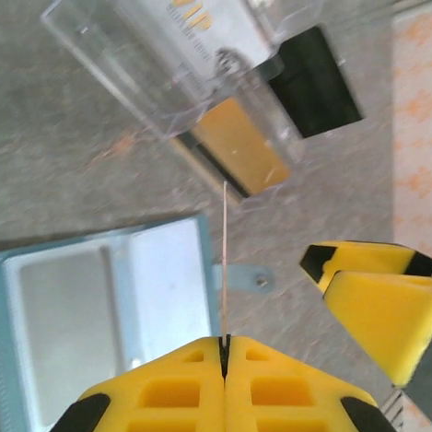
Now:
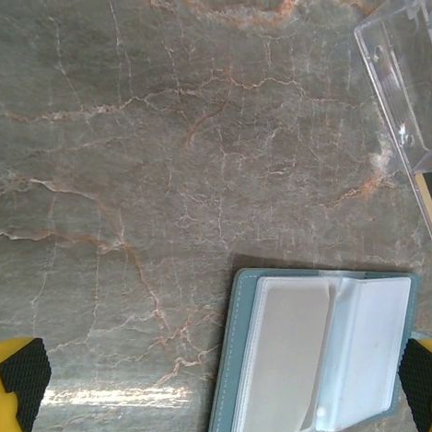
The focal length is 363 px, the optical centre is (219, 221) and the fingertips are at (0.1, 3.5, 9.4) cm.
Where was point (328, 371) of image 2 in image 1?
[127, 324]
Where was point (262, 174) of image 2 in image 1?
out of view
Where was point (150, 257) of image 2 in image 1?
out of view
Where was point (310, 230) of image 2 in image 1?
[64, 200]
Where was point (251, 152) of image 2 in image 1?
out of view
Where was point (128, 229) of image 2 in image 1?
out of view
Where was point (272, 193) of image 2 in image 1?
out of view
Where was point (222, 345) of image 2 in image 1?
out of view
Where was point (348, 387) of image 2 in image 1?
[155, 331]
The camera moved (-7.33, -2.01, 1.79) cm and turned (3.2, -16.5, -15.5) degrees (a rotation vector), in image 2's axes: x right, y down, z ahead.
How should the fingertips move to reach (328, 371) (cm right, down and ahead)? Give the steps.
In image 1: (127, 324)
Lens distortion: small
Corrected for the turn = (127, 324) rotated by (-3.2, 16.5, 15.5) degrees = (206, 328)
Shift in x = 206 - 328 = -122 px
Pixels from centre = 206 - 219 = -13 px
Depth = (focal length * move right - pixels from centre * move ahead) / shift = (363 * (-7.33) - (-13) * 1.79) / (-122) = (-2660.79 - (-23.27)) / (-122) = -2637.52 / (-122) = 21.6 cm
Right of the camera = (x - centre x) * depth / focal length = (328 - 219) * 21.6 / 363 = 6.5 cm
Down from the camera = (y - centre y) * depth / focal length = (371 - 221) * 21.6 / 363 = 8.9 cm
Offset = (right, down, depth) - fingertips = (6.5, 8.9, 21.6) - (0.1, 3.5, 9.4) = (6.4, 5.4, 12.2) cm
Between the fingers? no
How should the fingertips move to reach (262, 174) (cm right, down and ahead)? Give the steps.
In image 1: out of view, so can't triangulate
Depth by eye ~ 18.1 cm
Right of the camera = (x - centre x) * depth / focal length = (262 - 219) * 18.1 / 363 = 2.1 cm
Down from the camera = (y - centre y) * depth / focal length = (174 - 221) * 18.1 / 363 = -2.3 cm
Offset = (right, down, depth) - fingertips = (2.1, -2.3, 18.1) - (0.1, 3.5, 9.4) = (2.0, -5.8, 8.7) cm
Between the fingers? no
